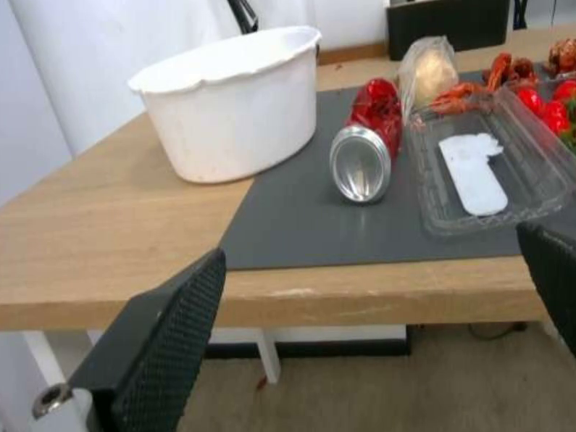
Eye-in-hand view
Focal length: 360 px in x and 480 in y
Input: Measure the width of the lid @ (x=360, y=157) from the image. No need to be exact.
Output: 0.05 metres
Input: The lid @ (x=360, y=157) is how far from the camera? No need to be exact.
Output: 0.31 metres
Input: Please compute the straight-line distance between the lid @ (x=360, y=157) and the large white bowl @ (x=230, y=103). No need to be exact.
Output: 0.15 metres
